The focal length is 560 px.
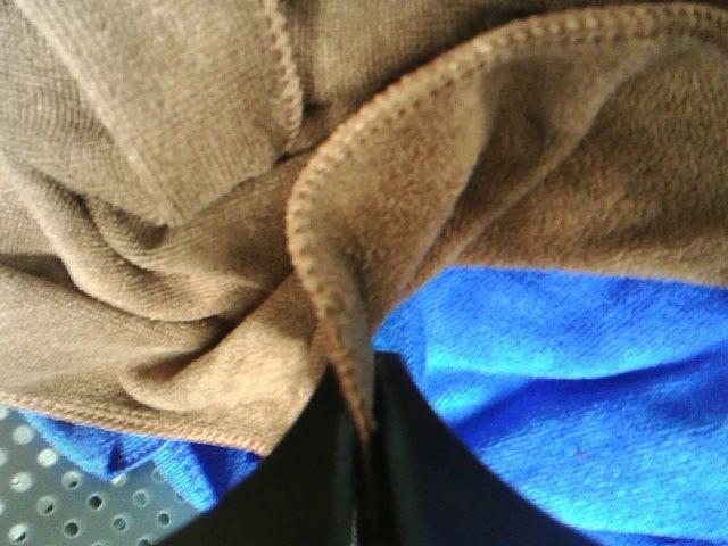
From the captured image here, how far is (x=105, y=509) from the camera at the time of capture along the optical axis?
0.19 metres

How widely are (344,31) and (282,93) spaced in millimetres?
16

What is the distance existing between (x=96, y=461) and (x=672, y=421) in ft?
0.57

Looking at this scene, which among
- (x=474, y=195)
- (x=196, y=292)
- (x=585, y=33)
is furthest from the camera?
(x=196, y=292)

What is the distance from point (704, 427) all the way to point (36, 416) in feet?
0.62

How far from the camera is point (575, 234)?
0.12 metres

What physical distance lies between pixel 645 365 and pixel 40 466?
182 millimetres

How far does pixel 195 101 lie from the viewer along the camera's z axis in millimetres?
102

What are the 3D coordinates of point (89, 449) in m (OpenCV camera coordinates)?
(-0.090, 0.067, 0.187)

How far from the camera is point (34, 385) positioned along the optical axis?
6.64 inches

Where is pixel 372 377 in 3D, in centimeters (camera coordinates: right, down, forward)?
(0.2, 2.4, 10.4)

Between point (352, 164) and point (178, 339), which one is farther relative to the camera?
point (178, 339)

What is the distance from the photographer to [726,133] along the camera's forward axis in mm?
107

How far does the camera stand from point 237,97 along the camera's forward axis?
0.10 metres

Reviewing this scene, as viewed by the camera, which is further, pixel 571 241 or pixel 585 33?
pixel 571 241

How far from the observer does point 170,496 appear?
0.672 ft

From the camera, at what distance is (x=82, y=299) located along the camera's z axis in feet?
0.49
